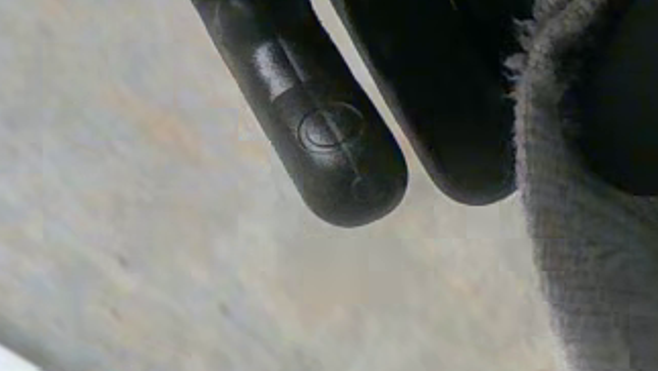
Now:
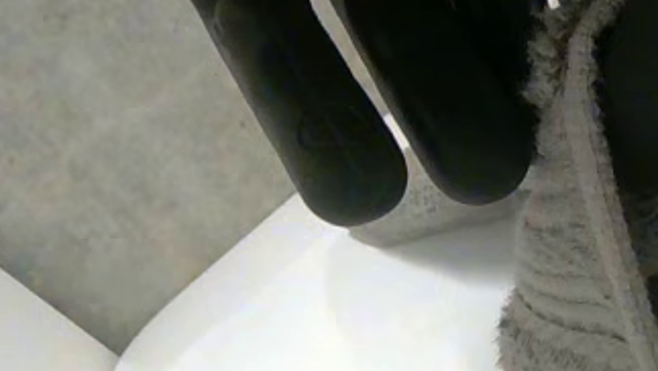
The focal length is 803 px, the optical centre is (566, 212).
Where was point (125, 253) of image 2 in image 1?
out of view
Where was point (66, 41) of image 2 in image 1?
out of view
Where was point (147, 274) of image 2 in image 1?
out of view
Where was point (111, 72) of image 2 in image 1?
out of view
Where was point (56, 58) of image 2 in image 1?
out of view
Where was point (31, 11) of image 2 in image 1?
out of view
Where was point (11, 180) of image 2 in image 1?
out of view
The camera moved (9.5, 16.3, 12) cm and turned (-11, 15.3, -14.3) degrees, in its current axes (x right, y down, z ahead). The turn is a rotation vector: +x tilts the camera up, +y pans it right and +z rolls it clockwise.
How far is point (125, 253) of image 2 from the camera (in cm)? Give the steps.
Same point in image 1: out of view, so can't triangulate
Estimated depth ≈ 62.4 cm
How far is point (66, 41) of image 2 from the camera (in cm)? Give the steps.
Same point in image 1: out of view, so can't triangulate
Estimated depth ≈ 56.7 cm
